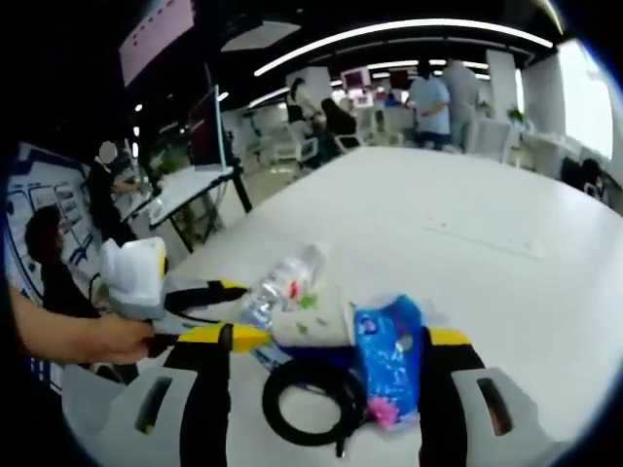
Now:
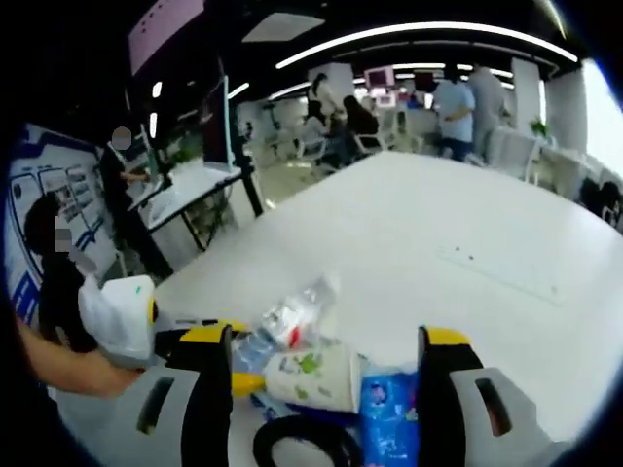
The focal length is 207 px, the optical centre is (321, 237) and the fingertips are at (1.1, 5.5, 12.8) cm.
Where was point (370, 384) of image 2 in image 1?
[361, 317]
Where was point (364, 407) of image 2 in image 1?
[359, 338]
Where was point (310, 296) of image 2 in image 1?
[303, 259]
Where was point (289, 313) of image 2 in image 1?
[286, 271]
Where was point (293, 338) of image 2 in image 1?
[292, 291]
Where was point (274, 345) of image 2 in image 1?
[276, 301]
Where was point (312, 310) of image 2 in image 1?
[307, 270]
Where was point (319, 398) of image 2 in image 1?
[318, 329]
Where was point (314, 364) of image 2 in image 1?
[312, 299]
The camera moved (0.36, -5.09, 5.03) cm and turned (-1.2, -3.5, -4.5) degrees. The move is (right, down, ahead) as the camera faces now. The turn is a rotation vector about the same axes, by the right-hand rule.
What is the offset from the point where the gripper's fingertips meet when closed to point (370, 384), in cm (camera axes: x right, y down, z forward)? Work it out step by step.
Same point in image 1: (361, 317)
Lens distortion: too large to triangulate
Estimated depth ≈ 14.9 cm
Right of the camera ≈ 4.4 cm
Down from the camera ≈ 13.5 cm
From the fingertips = (right, down, depth) - fingertips = (4.4, 13.5, 14.9) - (1.1, 5.5, 12.8) = (3.3, 8.0, 2.1) cm
Between the fingers? no
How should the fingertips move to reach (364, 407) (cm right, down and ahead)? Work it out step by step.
Same point in image 1: (359, 338)
Lens distortion: too large to triangulate
Estimated depth ≈ 13.4 cm
Right of the camera ≈ 3.8 cm
Down from the camera ≈ 15.1 cm
From the fingertips = (right, down, depth) - fingertips = (3.8, 15.1, 13.4) - (1.1, 5.5, 12.8) = (2.7, 9.6, 0.6) cm
Between the fingers? no
